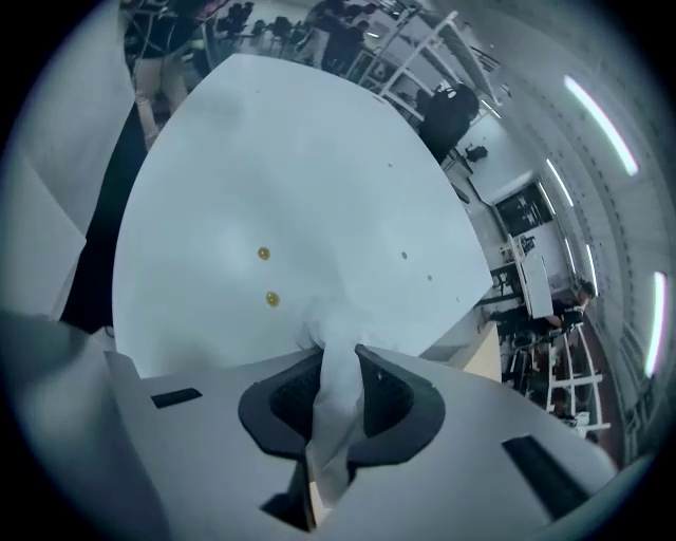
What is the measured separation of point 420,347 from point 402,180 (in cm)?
24.7

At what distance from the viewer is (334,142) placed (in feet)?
0.613

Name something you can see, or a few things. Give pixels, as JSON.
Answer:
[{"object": "tissue", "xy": [339, 402]}]

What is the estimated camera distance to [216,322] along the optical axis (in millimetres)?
80

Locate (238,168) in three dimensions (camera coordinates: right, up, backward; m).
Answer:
(-0.095, 0.090, -0.113)

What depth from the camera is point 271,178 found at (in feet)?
0.415

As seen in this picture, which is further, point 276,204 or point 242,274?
point 276,204

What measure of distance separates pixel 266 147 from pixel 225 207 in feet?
0.287

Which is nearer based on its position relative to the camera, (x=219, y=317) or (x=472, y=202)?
(x=219, y=317)

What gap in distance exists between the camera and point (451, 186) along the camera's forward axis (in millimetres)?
381

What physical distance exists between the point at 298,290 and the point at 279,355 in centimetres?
4.6

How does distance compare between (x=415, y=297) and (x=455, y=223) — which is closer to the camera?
(x=415, y=297)

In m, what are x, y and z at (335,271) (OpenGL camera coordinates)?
(-0.008, -0.001, -0.129)

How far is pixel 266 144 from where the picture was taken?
0.135 m

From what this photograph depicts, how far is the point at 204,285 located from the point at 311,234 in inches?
3.40

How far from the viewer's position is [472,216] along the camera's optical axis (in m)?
3.140

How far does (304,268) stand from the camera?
0.386 ft

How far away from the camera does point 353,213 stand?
0.158 metres
